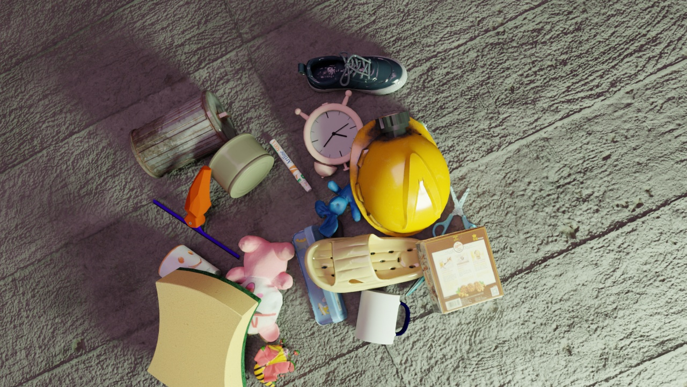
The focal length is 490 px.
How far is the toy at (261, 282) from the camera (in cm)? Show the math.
Edges: (275, 242), (250, 335)
True size across the line of sight ≈ 20.4 cm
Size in pixels = √((275 - 250)² + (335 - 242)²) = 96 px
Distance = focal length · true size / size in pixels = 490 · 20.4 / 96 = 104.1 cm
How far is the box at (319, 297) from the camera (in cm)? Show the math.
Edges: (305, 227), (334, 323)
True size across the line of sight ≈ 21.1 cm
Size in pixels = √((334 - 305)² + (323 - 227)²) = 100 px
Distance = focal length · true size / size in pixels = 490 · 21.1 / 100 = 103.4 cm
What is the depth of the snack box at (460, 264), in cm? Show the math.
Edges: (449, 233), (469, 306)
True size across the line of sight ≈ 15.1 cm
Size in pixels = √((469 - 449)² + (306 - 233)²) = 76 px
Distance = focal length · true size / size in pixels = 490 · 15.1 / 76 = 97.4 cm
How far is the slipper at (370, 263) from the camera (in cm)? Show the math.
Edges: (306, 269), (418, 256)
True size across the line of sight ≈ 22.3 cm
Size in pixels = √((418 - 306)² + (269 - 256)²) = 113 px
Distance = focal length · true size / size in pixels = 490 · 22.3 / 113 = 96.7 cm
